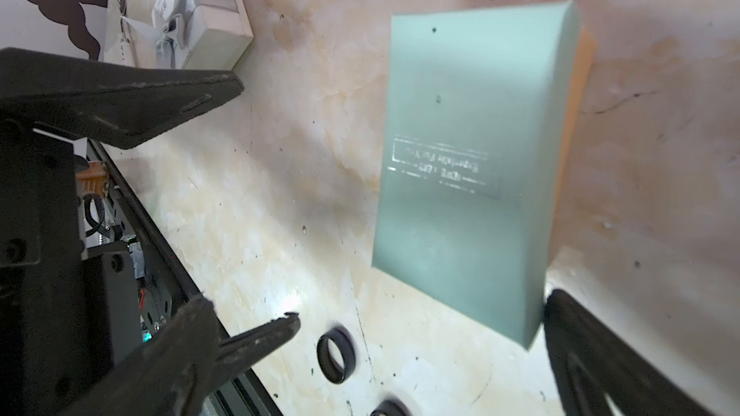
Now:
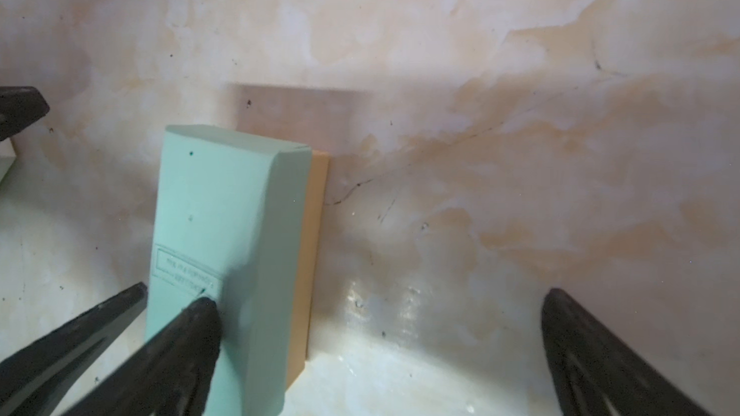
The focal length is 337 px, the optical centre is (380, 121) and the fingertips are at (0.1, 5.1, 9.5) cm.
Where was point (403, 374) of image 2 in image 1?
[658, 312]
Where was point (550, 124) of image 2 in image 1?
out of view
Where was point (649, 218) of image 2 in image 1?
out of view
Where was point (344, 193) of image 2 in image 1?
[611, 103]
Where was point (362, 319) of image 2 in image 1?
[608, 242]
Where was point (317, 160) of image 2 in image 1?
[587, 48]
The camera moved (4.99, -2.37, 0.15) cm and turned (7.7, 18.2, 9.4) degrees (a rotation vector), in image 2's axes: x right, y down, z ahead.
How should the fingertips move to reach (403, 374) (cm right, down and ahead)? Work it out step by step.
Same point in image 1: (658, 312)
Lens distortion: small
Corrected for the turn = (658, 312) rotated by (-7.7, -18.2, -9.4) degrees = (549, 296)
Disparity in x = 549 - 403 = 146 px
Pixels from centre = 549 - 380 = 169 px
Depth = (focal length * move right - pixels from centre * move ahead) / disparity = (337 * 4.99 - 169 * 0.15) / 146 = (1681.63 - 25.35) / 146 = 1656.28 / 146 = 11.3 cm
Right of the camera ~ 0.8 cm
Down from the camera ~ 7.9 cm
Offset = (right, down, depth) - fingertips = (0.8, 7.9, 11.3) - (0.1, 5.1, 9.5) = (0.7, 2.8, 1.8) cm
Is that point where the fingertips would close? no
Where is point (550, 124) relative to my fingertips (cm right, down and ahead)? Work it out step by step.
Same point in image 1: out of view, so can't triangulate
Depth by eye ~ 10.1 cm
Right of the camera = (x - centre x) * depth / focal length = (550 - 380) * 10.1 / 337 = 5.1 cm
Down from the camera = (y - centre y) * depth / focal length = (124 - 121) * 10.1 / 337 = 0.1 cm
Offset = (right, down, depth) - fingertips = (5.1, 0.1, 10.1) - (0.1, 5.1, 9.5) = (5.0, -5.0, 0.6) cm
Is that point where the fingertips would close? no
